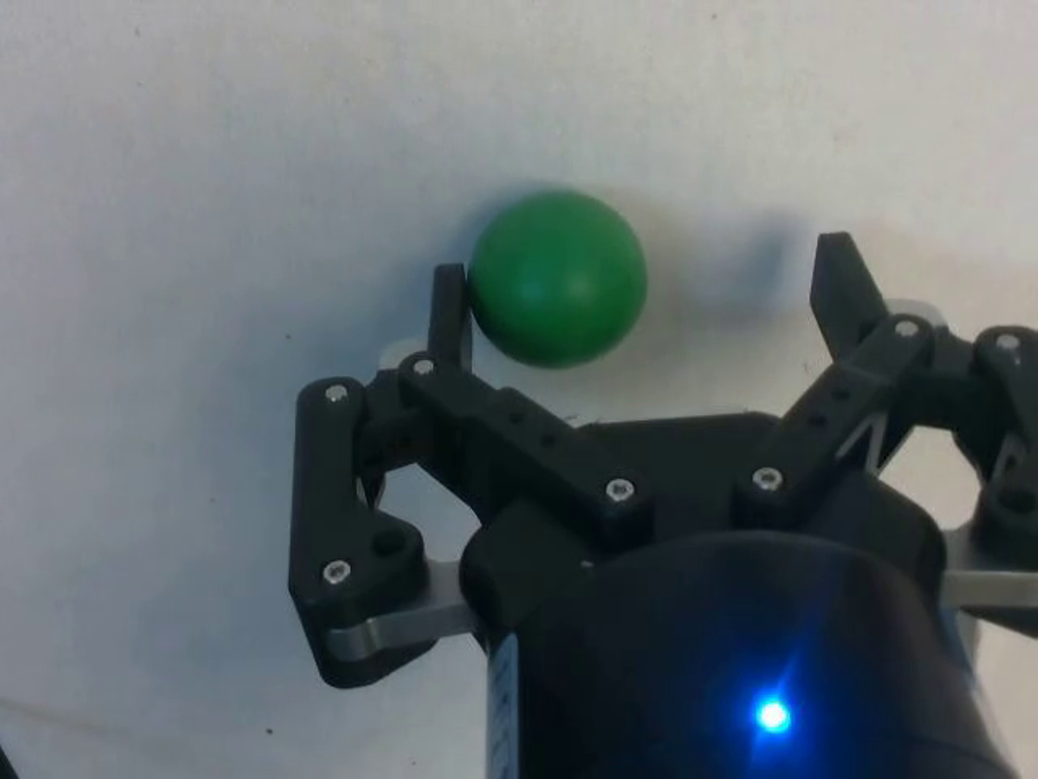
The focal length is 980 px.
the ball located at column 557, row 276 width, estimated: 42 mm
